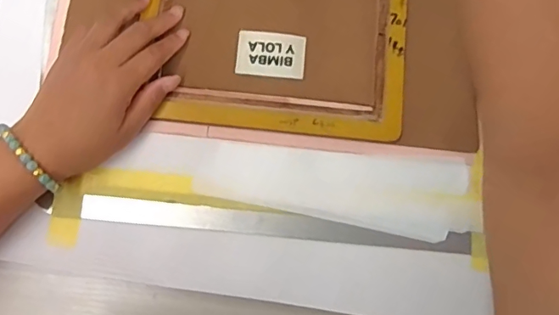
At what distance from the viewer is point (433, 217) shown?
0.397 meters

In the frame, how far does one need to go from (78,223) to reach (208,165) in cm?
11.4

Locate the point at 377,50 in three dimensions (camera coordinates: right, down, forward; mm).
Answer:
(85, -93, 420)

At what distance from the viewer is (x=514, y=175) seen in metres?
0.265

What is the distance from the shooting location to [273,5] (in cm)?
42.3

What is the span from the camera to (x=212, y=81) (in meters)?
0.409

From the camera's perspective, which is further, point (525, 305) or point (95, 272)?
point (95, 272)

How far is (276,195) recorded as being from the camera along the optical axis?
0.406 meters

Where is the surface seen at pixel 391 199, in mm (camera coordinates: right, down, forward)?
(90, 33, 401)

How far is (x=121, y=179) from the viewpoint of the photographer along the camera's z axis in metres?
0.392

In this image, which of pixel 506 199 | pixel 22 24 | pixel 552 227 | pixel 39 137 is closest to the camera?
pixel 552 227

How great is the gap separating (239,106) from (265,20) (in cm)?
8.2

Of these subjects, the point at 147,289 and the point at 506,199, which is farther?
the point at 147,289

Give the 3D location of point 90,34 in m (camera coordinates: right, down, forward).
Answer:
(-0.149, -0.097, 0.368)

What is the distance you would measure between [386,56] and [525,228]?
8.18 inches

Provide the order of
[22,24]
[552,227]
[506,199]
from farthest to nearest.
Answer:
[22,24]
[506,199]
[552,227]

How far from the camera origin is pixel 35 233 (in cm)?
38.6

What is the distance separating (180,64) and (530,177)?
0.907 feet

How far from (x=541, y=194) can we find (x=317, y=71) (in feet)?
0.695

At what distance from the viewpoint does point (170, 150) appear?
40.0cm

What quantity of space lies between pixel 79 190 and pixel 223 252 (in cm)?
12.8

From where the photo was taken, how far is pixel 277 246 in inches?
16.11

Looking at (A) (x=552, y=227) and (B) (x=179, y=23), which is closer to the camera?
(A) (x=552, y=227)
